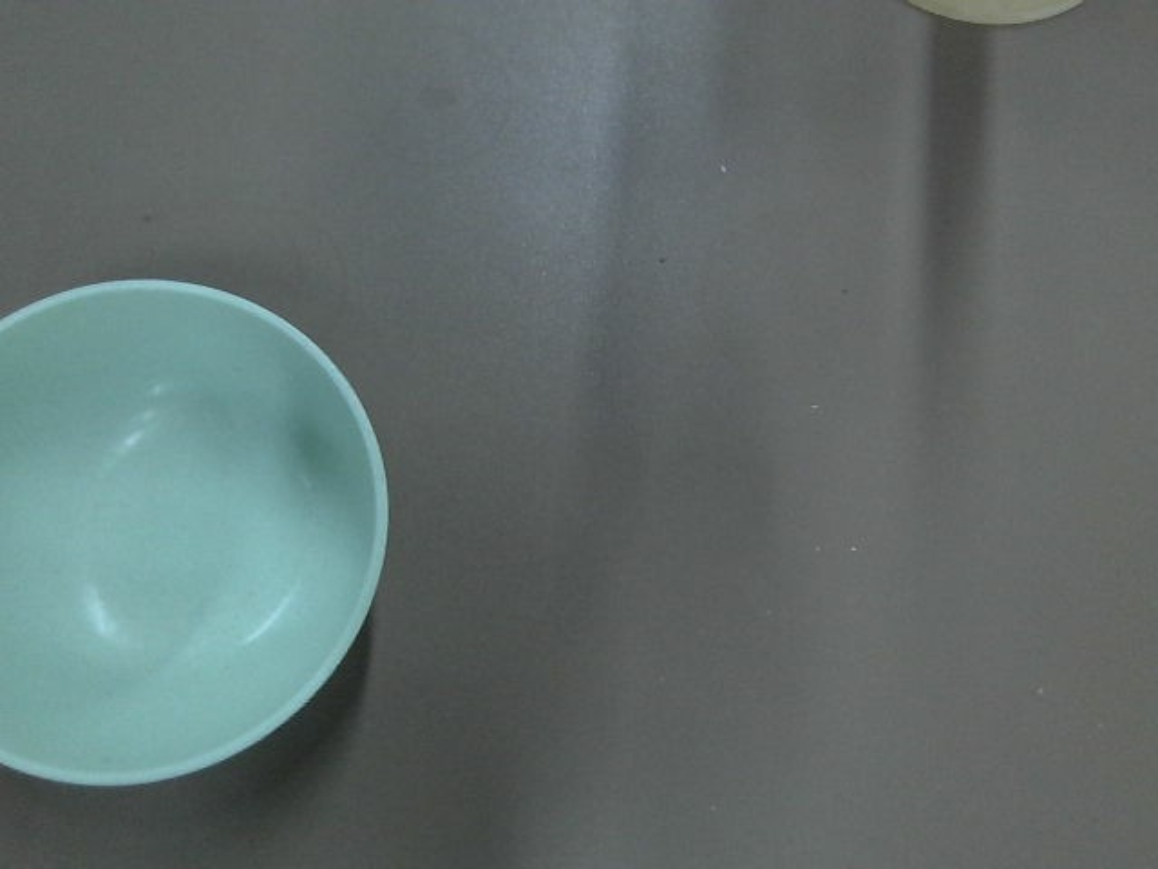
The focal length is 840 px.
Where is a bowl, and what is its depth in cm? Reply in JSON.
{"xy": [194, 475], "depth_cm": 27.8}
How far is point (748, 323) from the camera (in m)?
0.309
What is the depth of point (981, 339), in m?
0.316
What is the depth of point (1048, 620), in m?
0.301
